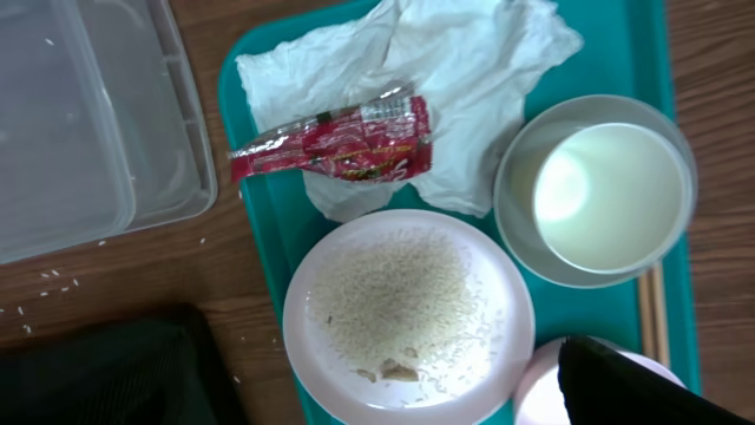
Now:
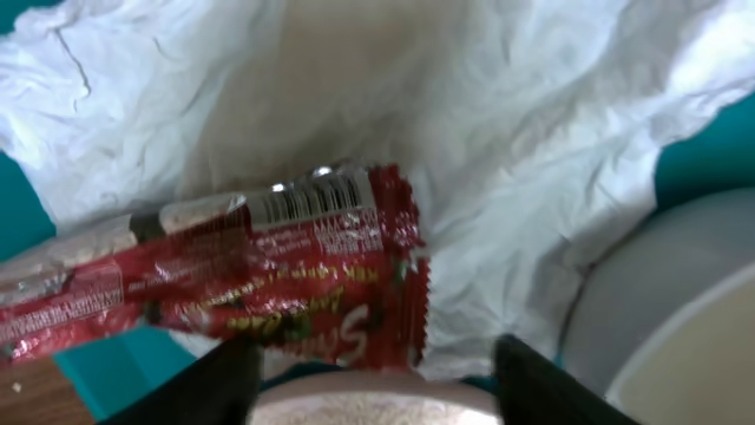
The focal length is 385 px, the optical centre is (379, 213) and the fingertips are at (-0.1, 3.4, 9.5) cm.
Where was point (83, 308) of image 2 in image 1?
[287, 154]
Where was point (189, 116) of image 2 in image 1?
[336, 82]
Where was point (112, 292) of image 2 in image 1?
[299, 149]
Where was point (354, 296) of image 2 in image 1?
[400, 157]
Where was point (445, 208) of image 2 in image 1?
[439, 120]
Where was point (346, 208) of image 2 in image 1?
[400, 114]
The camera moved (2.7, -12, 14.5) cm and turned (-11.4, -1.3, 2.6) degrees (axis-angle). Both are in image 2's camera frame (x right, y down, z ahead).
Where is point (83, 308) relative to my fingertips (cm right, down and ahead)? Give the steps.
Same point in image 1: (287, 154)
Lens distortion: small
Corrected for the turn = (287, 154) rotated by (11.4, 1.3, -2.6) degrees = (287, 77)
Shift in y = 77 - 308 = -231 px
Pixels from centre = 77 - 213 = -136 px
Depth = (focal length · move down - pixels from centre · move ahead) / shift = (385 · (-12) - (-136) · 14.5) / (-231) = (-4620 - (-1972)) / (-231) = -2648 / (-231) = 11.5 cm
Right of the camera ≈ -9.0 cm
Down from the camera ≈ 2.9 cm
Offset = (right, down, depth) - fingertips = (-9.0, 2.9, 11.5) - (-0.1, 3.4, 9.5) = (-8.9, -0.5, 2.0) cm
Would closing now pinch that exact spot? no
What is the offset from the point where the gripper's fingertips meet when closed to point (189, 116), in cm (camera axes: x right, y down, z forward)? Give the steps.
Same point in image 1: (336, 82)
Lens distortion: small
Corrected for the turn = (336, 82) rotated by (11.4, 1.3, -2.6) degrees = (333, -8)
Shift in x = 333 - 189 = 144 px
Pixels from centre = 333 - 379 = -46 px
Depth = (focal length · move right - pixels from centre · move ahead) / shift = (385 · 2.7 - (-46) · 14.5) / 144 = (1039.5 - (-667)) / 144 = 1706.5 / 144 = 11.9 cm
Right of the camera = (x - centre x) · depth / focal length = (189 - 379) · 11.9 / 385 = -5.9 cm
Down from the camera = (y - centre y) · depth / focal length = (116 - 213) · 11.9 / 385 = -3.0 cm
Offset = (right, down, depth) - fingertips = (-5.9, -3.0, 11.9) - (-0.1, 3.4, 9.5) = (-5.8, -6.4, 2.4) cm
Would closing now pinch that exact spot? no
